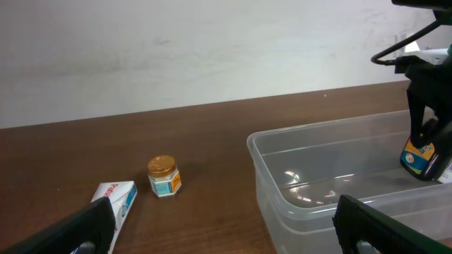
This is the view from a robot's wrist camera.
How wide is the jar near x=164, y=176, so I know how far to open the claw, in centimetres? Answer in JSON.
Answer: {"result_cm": 4.0}
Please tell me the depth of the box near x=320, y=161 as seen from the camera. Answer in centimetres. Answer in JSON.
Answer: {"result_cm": 32.2}
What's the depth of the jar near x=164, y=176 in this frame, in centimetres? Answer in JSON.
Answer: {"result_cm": 31.8}
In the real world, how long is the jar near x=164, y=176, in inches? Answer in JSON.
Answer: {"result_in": 2.2}
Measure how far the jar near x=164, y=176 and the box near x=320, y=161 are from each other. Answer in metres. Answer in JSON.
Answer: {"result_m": 0.220}
